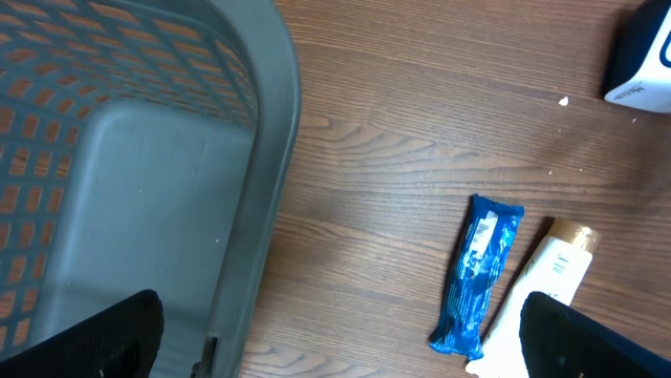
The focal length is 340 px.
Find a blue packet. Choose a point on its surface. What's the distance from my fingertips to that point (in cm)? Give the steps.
Where the fingertips would meet: pixel (333, 310), depth ≈ 9.5 cm
Blue packet: pixel (495, 218), depth ≈ 38.6 cm
Ahead = object depth − fingertip depth = 38.6 − 9.5 = 29.1 cm
Right of the fingertips ≈ 18.1 cm
Down from the fingertips ≈ -0.1 cm
Straight-line distance = √(ahead² + right² + down²) = √(29.1² + 18.1² + (-0.1)²) = 34.3 cm
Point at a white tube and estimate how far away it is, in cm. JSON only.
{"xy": [558, 264], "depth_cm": 37.2}
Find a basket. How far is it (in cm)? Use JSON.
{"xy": [150, 84], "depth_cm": 32.9}
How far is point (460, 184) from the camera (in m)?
0.414
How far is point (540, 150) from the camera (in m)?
0.414
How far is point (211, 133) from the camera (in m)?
0.412
